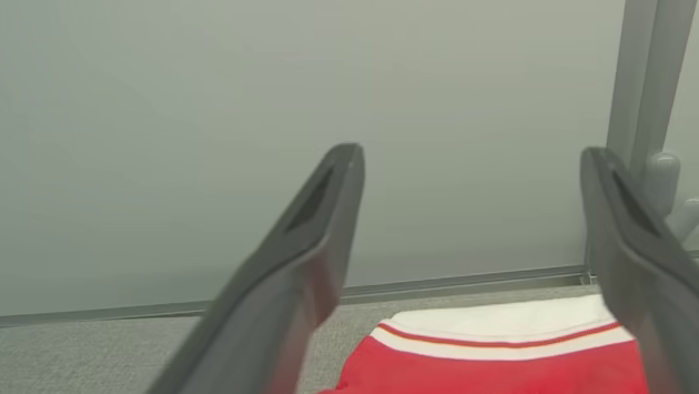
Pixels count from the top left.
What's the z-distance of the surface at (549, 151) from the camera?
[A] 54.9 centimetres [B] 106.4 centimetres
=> [A] 54.9 centimetres
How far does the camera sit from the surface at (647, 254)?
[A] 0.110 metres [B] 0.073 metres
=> [B] 0.073 metres
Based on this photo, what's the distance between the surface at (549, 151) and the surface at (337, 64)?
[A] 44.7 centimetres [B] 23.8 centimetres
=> [B] 23.8 centimetres
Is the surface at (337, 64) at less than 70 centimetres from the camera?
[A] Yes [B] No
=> [A] Yes
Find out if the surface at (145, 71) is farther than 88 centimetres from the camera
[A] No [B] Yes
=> [A] No
